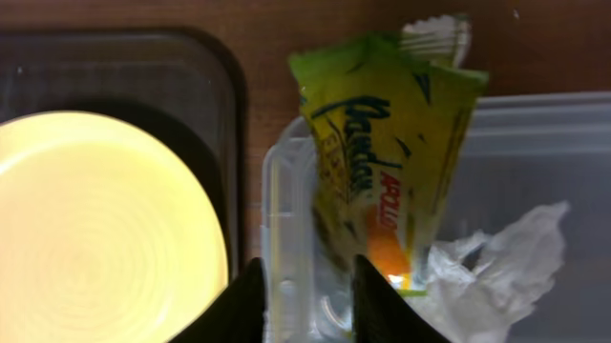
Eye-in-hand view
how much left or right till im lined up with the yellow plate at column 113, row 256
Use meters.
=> left: 0.118
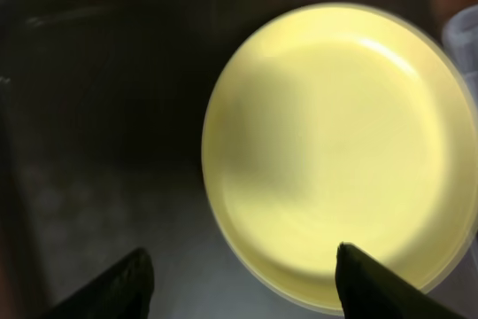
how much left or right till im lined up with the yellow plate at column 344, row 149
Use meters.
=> right: 0.075
